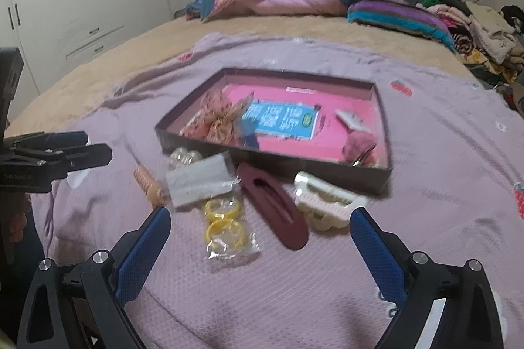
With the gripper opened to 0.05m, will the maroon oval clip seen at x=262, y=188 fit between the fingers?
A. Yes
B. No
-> A.
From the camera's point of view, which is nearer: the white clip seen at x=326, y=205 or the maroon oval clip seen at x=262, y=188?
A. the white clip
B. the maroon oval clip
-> A.
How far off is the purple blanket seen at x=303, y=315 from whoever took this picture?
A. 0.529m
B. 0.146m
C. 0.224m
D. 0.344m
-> B.
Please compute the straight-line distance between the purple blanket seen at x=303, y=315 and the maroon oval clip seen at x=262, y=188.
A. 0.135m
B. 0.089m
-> A.
